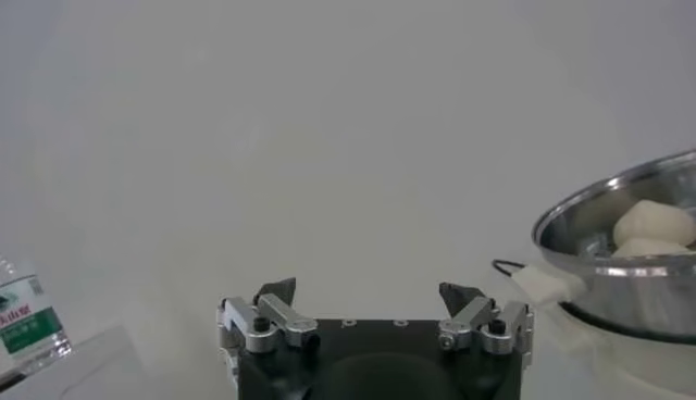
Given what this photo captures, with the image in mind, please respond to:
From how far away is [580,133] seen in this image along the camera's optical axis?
630 millimetres

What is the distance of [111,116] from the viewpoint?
704 millimetres

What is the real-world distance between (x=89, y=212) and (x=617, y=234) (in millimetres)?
899

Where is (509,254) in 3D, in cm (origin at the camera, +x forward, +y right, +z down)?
(66.2, 29.9, 9.0)

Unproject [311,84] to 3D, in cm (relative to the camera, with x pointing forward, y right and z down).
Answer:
(67.2, -6.9, -22.8)

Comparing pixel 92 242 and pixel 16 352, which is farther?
pixel 92 242

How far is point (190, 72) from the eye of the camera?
0.690 metres

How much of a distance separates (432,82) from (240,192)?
0.415 meters

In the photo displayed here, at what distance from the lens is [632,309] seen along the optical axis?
292 millimetres

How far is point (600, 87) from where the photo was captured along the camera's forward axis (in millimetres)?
621

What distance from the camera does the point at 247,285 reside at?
0.708 metres

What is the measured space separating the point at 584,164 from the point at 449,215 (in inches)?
9.94

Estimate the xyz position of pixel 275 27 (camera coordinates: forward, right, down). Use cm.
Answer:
(67.6, -13.7, -33.7)

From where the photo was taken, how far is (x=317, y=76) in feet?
2.201

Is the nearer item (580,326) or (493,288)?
(580,326)

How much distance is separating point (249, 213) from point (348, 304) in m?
0.261

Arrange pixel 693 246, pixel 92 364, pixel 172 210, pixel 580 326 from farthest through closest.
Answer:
1. pixel 172 210
2. pixel 92 364
3. pixel 693 246
4. pixel 580 326

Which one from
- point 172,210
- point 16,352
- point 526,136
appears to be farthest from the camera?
point 172,210

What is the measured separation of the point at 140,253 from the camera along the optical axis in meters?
0.718

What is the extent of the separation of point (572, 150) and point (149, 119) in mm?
795

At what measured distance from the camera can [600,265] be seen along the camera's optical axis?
0.993 feet

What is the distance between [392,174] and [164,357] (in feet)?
1.944

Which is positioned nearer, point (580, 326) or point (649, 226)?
point (580, 326)
